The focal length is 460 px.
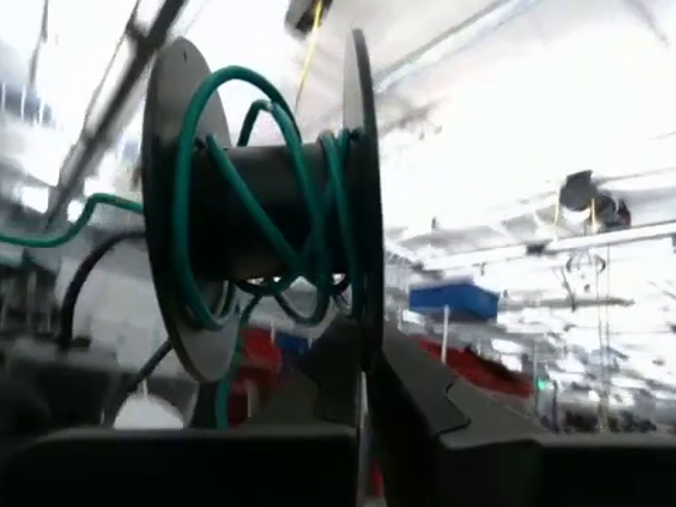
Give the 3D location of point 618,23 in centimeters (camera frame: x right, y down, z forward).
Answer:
(149.7, -122.9, 247.3)

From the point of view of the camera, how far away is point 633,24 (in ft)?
8.092

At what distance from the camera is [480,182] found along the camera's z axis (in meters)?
4.082

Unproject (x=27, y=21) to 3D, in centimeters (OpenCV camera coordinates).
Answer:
(-197.9, -147.6, 280.2)

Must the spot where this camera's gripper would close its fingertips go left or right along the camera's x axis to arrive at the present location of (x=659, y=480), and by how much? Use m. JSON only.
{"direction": "right", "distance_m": 0.020}

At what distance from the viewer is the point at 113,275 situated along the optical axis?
3.949 meters

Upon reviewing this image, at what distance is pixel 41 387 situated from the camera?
23.6 cm

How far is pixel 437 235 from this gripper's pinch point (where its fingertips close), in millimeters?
5023

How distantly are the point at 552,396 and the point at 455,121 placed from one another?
12.737 feet

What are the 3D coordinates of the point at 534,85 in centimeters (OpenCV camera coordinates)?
(126.8, -108.9, 298.5)

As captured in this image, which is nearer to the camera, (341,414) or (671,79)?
(341,414)

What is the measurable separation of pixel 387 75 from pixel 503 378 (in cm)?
232.6

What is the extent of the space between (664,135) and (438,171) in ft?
5.259

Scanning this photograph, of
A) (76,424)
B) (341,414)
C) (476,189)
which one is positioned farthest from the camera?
(476,189)

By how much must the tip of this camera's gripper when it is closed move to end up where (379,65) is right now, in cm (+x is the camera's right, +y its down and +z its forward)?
(26.3, -125.2, 288.8)

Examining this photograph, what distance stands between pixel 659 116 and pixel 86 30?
12.219ft

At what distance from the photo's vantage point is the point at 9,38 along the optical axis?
2959 mm

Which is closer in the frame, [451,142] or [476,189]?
[451,142]

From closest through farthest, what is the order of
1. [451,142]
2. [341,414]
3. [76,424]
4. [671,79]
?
[341,414]
[76,424]
[671,79]
[451,142]

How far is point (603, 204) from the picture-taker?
152.03 inches

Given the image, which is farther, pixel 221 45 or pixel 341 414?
pixel 221 45

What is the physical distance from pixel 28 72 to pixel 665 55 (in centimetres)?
412.9

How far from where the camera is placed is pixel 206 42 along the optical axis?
3.009 m

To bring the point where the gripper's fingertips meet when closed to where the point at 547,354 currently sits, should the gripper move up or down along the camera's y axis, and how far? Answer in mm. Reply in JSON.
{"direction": "down", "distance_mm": 1173}

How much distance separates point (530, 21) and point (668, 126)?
4.269 feet

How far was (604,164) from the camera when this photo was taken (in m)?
3.551

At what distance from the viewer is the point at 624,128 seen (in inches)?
125.47
